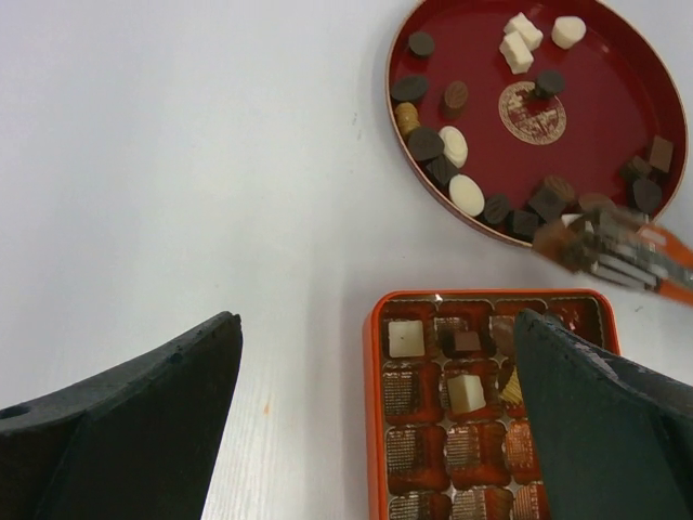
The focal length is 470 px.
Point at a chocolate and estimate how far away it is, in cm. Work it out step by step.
Position in the image: (407, 91)
Endpoints: (391, 89), (427, 89)
Size in pixels = 427 - 391 = 36 px
True size ≈ 3.3 cm
Distance = focal length · true size / size in pixels = 470 · 3.3 / 36 = 43.1 cm
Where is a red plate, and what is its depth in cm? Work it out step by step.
Position in the image: (618, 107)
Endpoints: (426, 94), (684, 112)
Size in pixels = √((684 - 426)² + (112 - 94)²) = 259 px
True size ≈ 26.0 cm
Distance = focal length · true size / size in pixels = 470 · 26.0 / 259 = 47.2 cm
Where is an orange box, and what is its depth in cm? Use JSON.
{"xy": [453, 460], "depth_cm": 34.1}
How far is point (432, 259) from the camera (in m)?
0.40
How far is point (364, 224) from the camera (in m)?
0.40
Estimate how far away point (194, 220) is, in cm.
37.5
